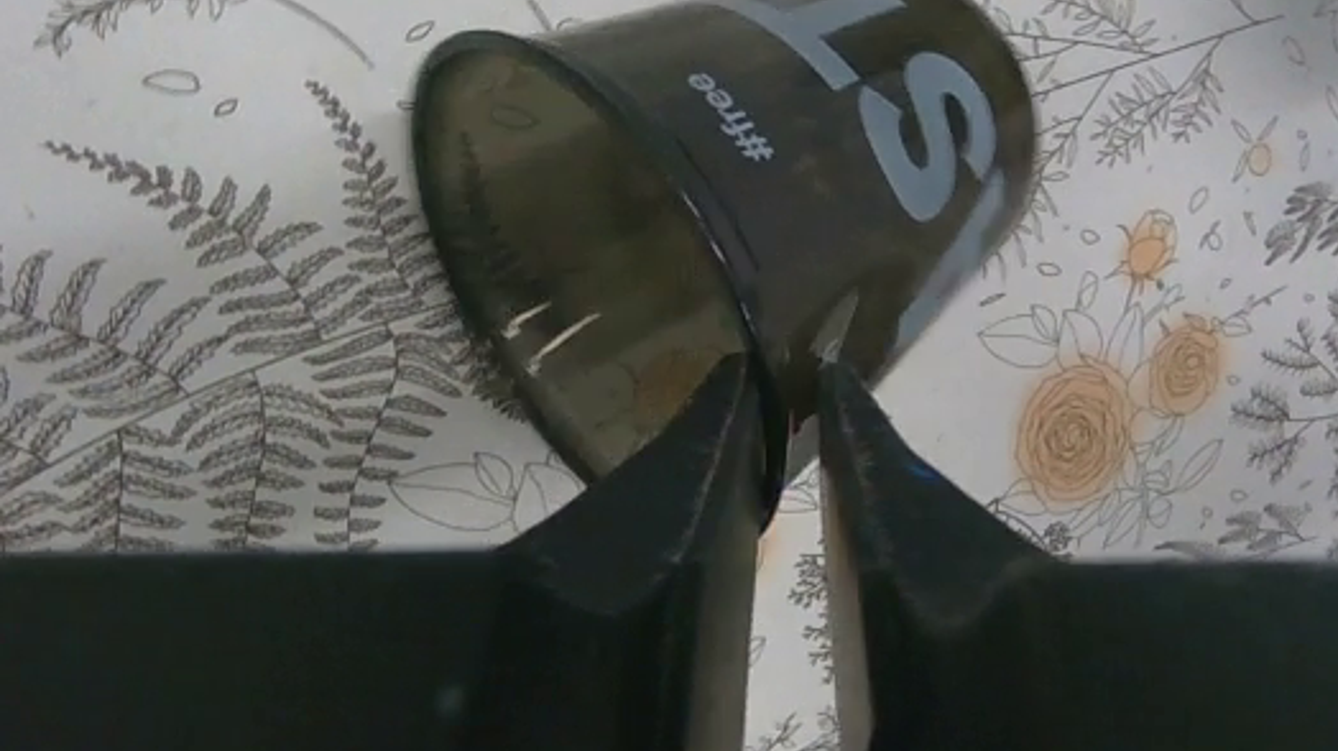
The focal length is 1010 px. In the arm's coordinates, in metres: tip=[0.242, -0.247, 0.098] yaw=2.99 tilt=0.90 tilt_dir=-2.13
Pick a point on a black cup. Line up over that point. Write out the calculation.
Black cup: at (769, 172)
Going straight down, the gripper lands at: (675, 341)
Error right in the picture ~ -0.008 m, ignoring height (the point only appears right of the landing spot because of the viewpoint)
Error up in the picture ~ 0.031 m
Picture right, in the arm's axes = (cos(yaw), sin(yaw)) = (cos(2.99), sin(2.99)) = (-0.989, 0.151)
Picture up, in the arm's axes = (-sin(yaw), cos(yaw)) = (-0.151, -0.989)
Move = error right * picture right + error up * picture up = -0.008 * (-0.989, 0.151) + 0.031 * (-0.151, -0.989) = (0.003, -0.032) m
New position = tip + move = (0.242, -0.247) + (0.003, -0.032) = (0.245, -0.279) m
Length of the move = sqrt(0.003**2 + (-0.032)**2) = 0.032 m
Lined up to begin with (within 0.02 m)? 0.032 >= 0.02, so no
